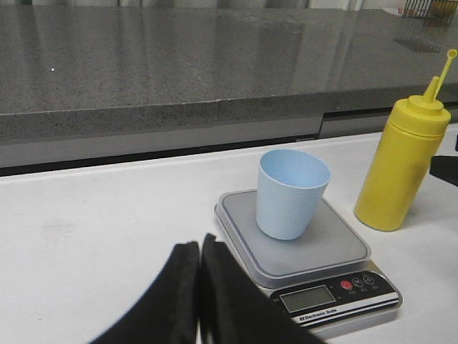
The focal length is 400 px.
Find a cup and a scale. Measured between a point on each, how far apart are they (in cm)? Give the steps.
Cup: pixel (293, 176), depth ~ 45.3 cm
Scale: pixel (320, 275), depth ~ 42.4 cm
Offset in the image plane ~ 10.7 cm
Depth offset = 45.3 - 42.4 = 2.9 cm
Total distance = sqrt(offset in the image plane**2 + depth offset**2) = sqrt(10.7**2 + 2.9**2) = 11.1 cm
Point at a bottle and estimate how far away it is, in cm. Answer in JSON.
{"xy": [419, 119], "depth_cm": 43.5}
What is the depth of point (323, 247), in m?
0.447
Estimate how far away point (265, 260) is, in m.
0.423
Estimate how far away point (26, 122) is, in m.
0.525
